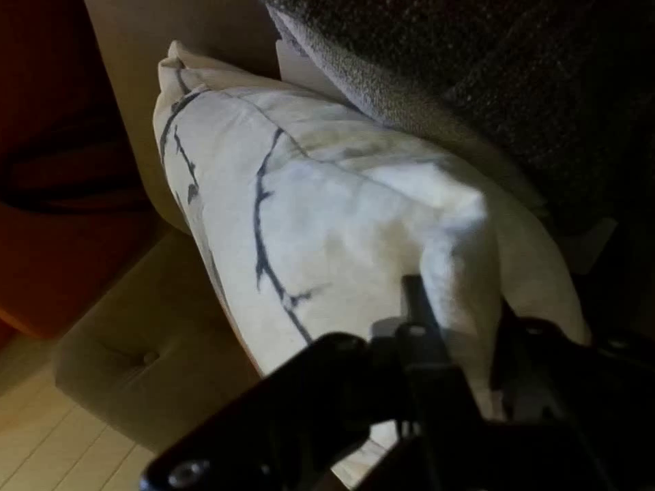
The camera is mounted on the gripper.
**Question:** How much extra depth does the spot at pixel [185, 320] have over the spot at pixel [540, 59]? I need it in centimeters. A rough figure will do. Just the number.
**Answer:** 52

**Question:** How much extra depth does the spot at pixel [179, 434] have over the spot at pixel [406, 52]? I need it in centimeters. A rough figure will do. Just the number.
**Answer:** 43

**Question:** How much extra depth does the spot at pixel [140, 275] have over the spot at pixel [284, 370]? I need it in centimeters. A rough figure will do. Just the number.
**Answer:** 67

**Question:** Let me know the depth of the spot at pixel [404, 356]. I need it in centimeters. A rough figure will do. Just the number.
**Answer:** 12

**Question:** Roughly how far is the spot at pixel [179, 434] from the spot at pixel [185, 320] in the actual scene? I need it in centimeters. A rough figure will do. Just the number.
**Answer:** 16

